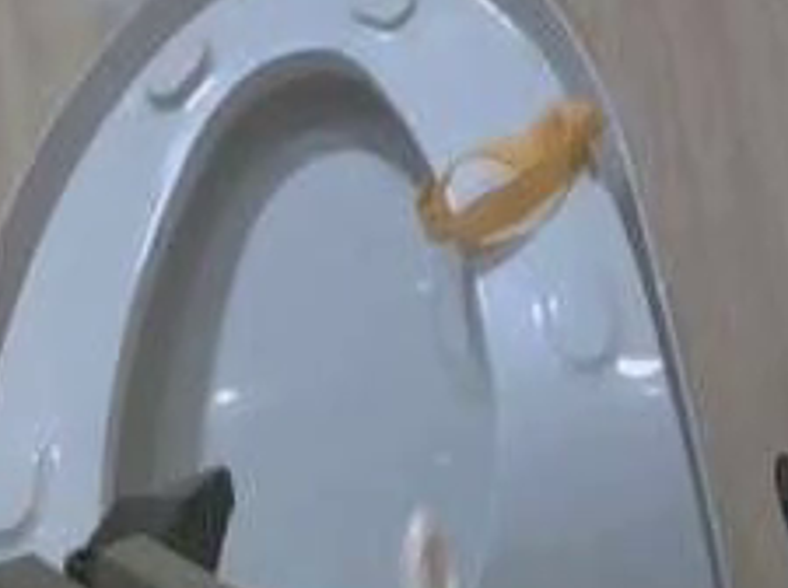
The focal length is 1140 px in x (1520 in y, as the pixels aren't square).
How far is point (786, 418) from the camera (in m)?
0.828
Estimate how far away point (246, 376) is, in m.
0.639
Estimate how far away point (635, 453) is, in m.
0.494
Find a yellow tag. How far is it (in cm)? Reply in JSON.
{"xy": [537, 162], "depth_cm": 56.5}
